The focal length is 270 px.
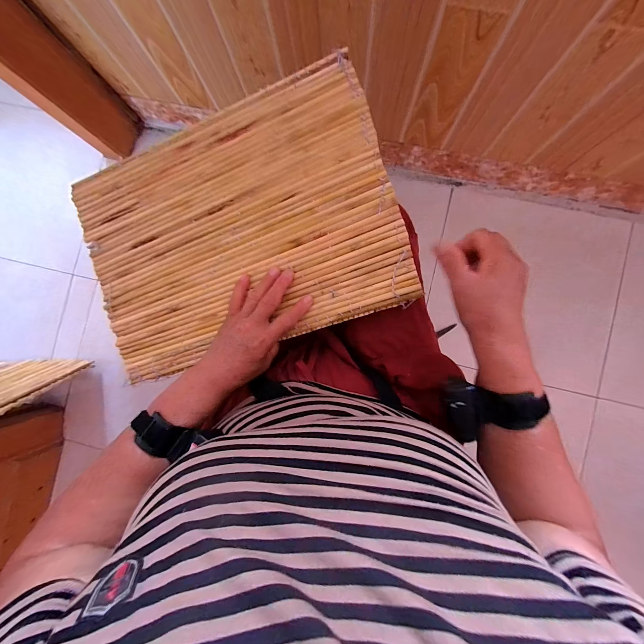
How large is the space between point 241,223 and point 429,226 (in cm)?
60.4

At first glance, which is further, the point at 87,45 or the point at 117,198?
the point at 87,45

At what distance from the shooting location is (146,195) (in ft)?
1.286

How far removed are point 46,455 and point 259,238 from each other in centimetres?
95.8

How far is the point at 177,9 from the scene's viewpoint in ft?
1.655

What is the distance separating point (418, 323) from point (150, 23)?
774 mm

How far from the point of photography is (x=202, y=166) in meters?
0.373

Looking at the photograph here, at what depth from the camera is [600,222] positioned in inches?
29.26

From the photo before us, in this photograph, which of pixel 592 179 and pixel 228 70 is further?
pixel 592 179

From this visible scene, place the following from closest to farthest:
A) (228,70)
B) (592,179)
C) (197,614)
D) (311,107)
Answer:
(197,614) → (311,107) → (228,70) → (592,179)

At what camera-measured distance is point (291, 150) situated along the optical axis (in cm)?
35.8

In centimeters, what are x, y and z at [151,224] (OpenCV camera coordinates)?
(-24.3, -14.0, 39.2)

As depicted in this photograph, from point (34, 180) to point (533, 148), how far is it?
1.514m

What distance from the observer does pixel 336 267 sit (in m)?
0.355

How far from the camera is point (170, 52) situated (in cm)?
59.7

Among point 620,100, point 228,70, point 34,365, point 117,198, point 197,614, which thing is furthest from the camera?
point 34,365

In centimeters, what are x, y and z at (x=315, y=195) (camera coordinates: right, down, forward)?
(-0.8, -16.4, 35.7)

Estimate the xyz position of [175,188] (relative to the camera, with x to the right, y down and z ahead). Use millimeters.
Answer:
(-206, -187, 385)

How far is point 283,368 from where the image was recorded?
0.381m

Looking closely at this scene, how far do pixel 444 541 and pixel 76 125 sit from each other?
1.090 m

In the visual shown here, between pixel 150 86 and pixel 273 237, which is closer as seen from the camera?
pixel 273 237

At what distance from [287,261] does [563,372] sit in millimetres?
844

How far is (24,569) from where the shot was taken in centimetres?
23.4
